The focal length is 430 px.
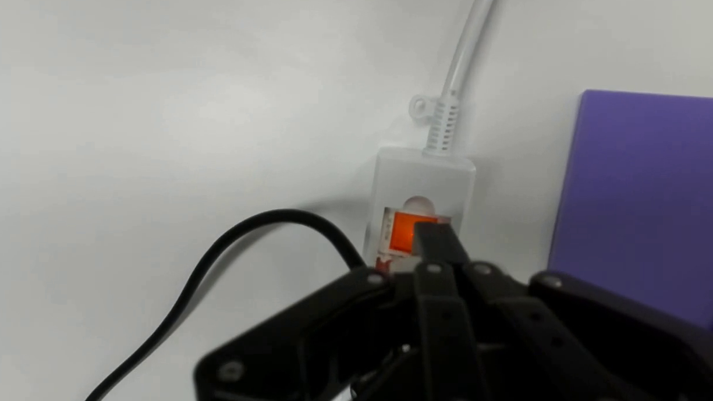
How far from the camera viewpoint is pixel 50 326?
291 mm

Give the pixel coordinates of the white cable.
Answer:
(464, 59)

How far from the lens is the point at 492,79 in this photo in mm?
230

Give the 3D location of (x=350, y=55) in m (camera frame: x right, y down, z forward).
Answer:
(-0.003, -0.079, 0.235)

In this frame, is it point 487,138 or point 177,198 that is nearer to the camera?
point 487,138

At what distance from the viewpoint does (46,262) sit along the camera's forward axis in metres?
0.281

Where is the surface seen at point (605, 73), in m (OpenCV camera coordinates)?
(0.130, -0.066, 0.223)

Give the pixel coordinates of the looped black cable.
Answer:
[286, 216]

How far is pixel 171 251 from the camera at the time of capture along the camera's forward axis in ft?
0.885

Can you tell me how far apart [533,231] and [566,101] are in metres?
0.073

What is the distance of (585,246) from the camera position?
24.1 cm

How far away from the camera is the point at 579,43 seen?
222 mm

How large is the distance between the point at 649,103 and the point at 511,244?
0.101 metres

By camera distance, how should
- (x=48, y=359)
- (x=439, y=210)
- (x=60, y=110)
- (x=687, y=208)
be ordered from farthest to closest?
1. (x=48, y=359)
2. (x=60, y=110)
3. (x=687, y=208)
4. (x=439, y=210)

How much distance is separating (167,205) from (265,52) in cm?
11.0

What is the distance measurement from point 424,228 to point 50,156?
0.795 feet

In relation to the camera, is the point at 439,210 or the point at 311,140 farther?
the point at 311,140

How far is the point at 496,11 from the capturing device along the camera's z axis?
0.223 m

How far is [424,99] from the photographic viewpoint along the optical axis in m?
0.218
